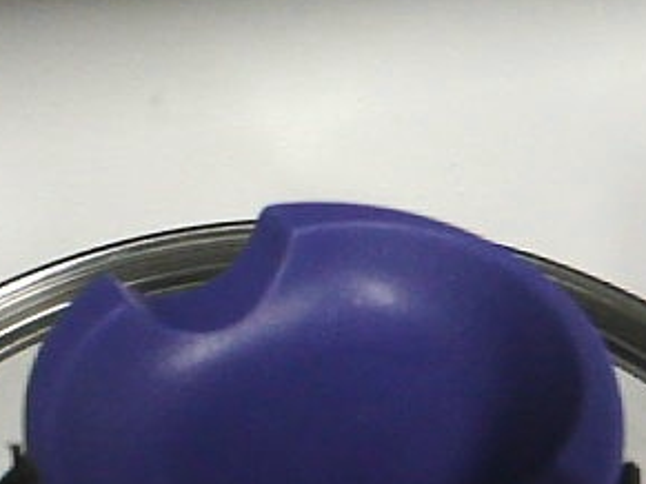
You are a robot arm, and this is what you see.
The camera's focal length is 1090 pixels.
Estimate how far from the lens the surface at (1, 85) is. It's 29.5 cm away.
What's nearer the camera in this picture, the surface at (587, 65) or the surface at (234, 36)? The surface at (234, 36), by the look of it.
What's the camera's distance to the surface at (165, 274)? About 18.2 cm from the camera.
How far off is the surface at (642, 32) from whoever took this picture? Its depth is about 38.0 cm.
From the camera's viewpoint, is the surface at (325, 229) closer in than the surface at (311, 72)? yes
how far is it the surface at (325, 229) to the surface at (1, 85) They're about 19.8 cm apart.
